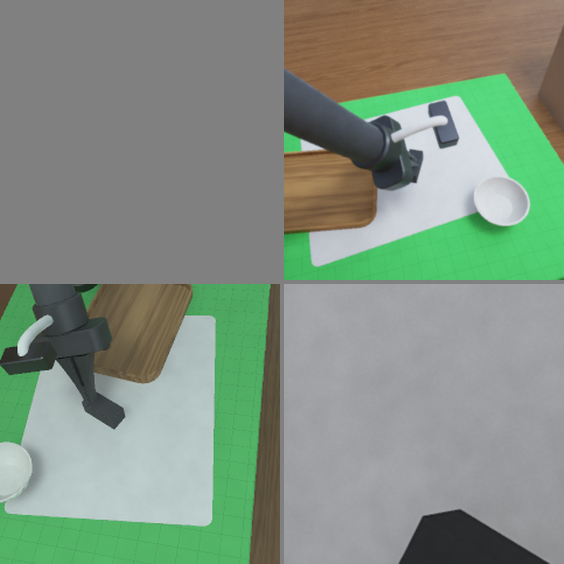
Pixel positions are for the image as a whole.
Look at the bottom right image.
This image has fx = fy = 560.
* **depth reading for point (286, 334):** 9 inches
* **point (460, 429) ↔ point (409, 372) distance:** 1 inch
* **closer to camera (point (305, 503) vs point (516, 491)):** Point (516, 491)
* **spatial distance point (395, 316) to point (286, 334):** 2 inches
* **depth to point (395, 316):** 8 inches
